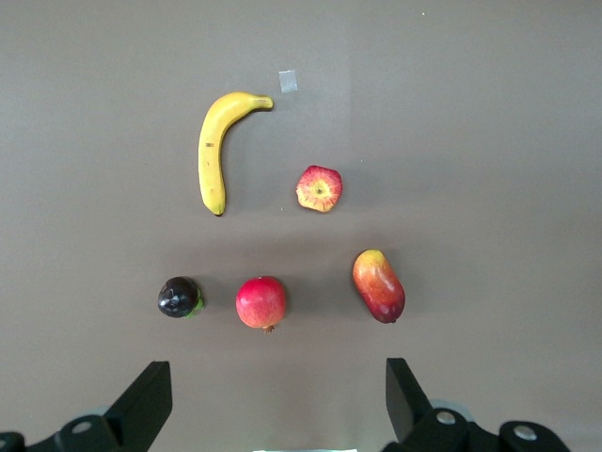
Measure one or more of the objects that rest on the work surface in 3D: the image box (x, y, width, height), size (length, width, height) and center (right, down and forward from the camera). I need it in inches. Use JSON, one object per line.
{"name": "yellow banana", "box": [198, 91, 75, 125], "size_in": [7.2, 3.0, 1.4], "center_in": [-4.4, -4.5, 21.3]}
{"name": "red apple", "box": [236, 276, 50, 56], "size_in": [2.9, 2.8, 2.6], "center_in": [-2.3, 4.4, 22.4]}
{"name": "red apple", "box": [353, 250, 52, 73], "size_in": [4.4, 2.4, 2.1], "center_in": [4.7, 3.5, 22.4]}

